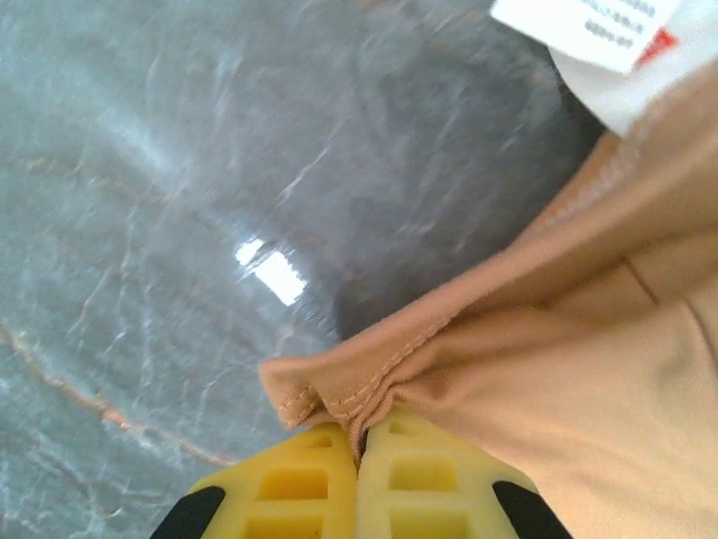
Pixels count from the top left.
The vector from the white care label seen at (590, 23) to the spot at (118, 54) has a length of 9.5 cm.
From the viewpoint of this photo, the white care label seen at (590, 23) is 7.5 cm away.
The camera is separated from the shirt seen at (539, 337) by 9.5 cm.
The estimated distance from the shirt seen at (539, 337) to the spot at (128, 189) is 10.2 cm.
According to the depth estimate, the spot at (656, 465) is 9.6 cm from the camera.
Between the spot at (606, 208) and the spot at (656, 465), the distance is 6.0 cm.
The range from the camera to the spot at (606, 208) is 8.1 cm.
